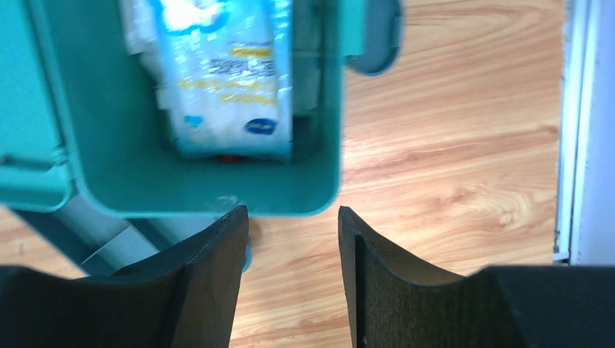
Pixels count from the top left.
How far forward until the jaws are level with the blue label at 261,126?
A) 0.100 m B) 0.169 m
Answer:
A) 0.100 m
What's the horizontal offset of the blue label at 261,126 from the tool tip in this view?
A) left by 0.027 m B) right by 0.027 m
Answer:
A) left by 0.027 m
In the left-right direction, how far is the gauze sachet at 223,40 from the fingers?
A) left by 0.046 m B) right by 0.046 m
Answer:
A) left by 0.046 m
the depth at the gauze sachet?
A) 0.097 m B) 0.396 m C) 0.196 m
Answer:
C) 0.196 m
